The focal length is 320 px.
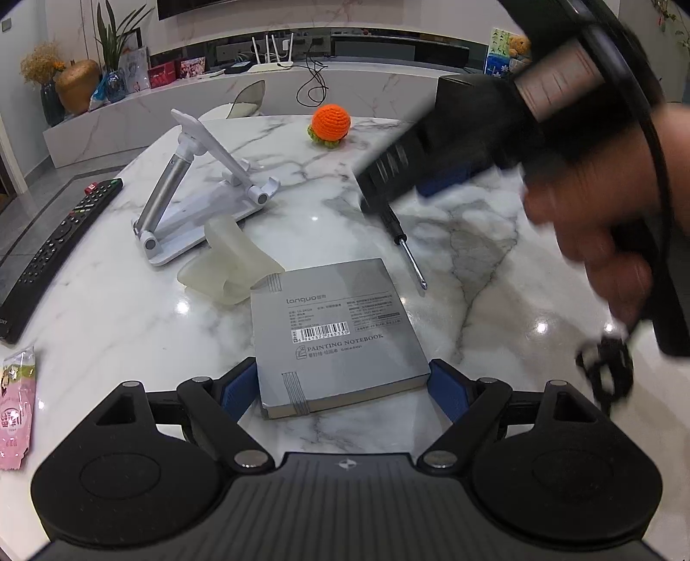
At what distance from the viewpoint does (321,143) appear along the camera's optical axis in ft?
1.158

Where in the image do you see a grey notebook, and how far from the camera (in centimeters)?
(337,337), 15.1 centimeters

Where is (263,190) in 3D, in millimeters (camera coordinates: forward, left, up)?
(255, 71, 81)

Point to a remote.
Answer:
(56, 246)

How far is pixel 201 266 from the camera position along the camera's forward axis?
19.9 centimetres

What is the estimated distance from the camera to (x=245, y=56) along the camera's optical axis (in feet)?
4.136

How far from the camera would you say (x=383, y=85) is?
1.188 m

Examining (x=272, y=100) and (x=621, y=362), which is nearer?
(x=621, y=362)

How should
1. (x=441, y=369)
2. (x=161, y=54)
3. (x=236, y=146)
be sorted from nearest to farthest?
(x=441, y=369)
(x=236, y=146)
(x=161, y=54)

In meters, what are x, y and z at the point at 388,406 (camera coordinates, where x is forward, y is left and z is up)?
(0.144, -0.019, -0.056)

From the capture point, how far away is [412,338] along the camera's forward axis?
152 mm

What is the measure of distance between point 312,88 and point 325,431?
1430 mm

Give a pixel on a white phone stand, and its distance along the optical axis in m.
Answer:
(202, 202), 0.261 m

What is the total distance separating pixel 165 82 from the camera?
1.293 m

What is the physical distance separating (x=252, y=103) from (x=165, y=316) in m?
1.274

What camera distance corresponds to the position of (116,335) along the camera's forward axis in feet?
0.573

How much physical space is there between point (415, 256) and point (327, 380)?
119 millimetres

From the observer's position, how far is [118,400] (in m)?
0.075

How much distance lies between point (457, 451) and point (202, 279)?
184 mm

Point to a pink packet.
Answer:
(15, 406)

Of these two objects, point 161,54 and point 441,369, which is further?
point 161,54
